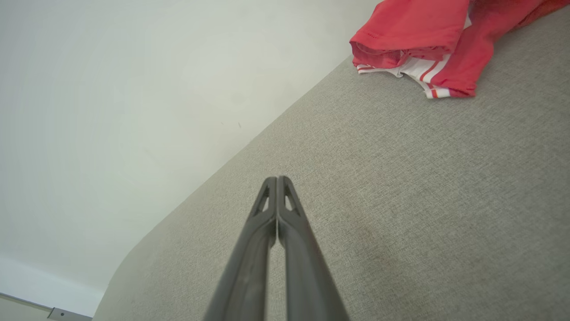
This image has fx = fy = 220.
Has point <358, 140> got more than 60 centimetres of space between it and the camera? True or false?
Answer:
false
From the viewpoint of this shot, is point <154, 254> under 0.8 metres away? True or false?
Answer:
true
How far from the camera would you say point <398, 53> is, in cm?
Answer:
Depth: 24.4 centimetres.
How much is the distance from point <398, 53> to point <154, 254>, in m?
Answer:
That's roughly 0.511 metres.
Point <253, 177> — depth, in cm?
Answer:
It's roughly 34.0 centimetres from the lens.
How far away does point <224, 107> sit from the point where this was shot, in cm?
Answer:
That's 61.1 centimetres.
